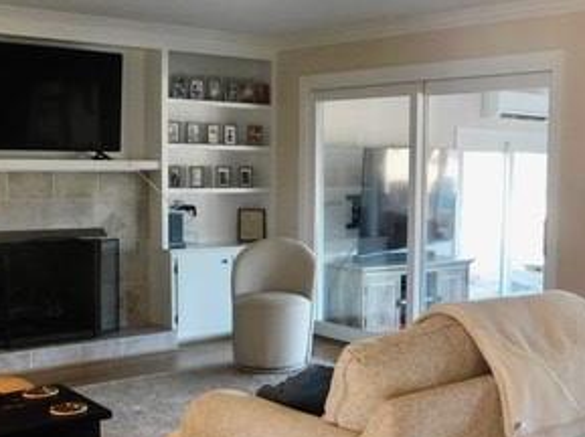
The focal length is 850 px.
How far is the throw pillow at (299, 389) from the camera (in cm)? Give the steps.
Endpoints: (257, 390), (330, 390)
Physical span ~ 24.0 cm
Span in pixels = 330 - 257 = 73 px
Depth = focal length * physical span / span in pixels = 850 * 24.0 / 73 = 279.5 cm
